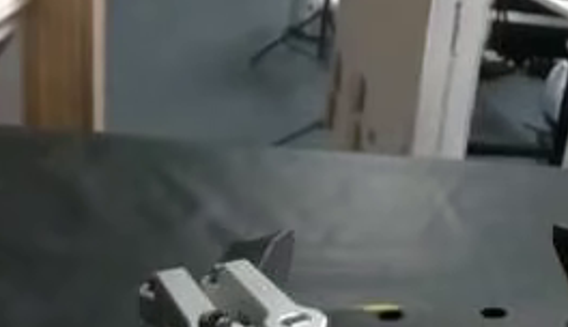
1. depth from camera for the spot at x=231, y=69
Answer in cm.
332.4 cm
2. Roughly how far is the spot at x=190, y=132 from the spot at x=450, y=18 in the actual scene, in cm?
158.7 cm
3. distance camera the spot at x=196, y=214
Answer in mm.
514 mm
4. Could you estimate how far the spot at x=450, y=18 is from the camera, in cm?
118.8 cm
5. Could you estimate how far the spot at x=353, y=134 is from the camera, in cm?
168.8 cm
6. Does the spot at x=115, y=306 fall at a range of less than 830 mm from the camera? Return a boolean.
True
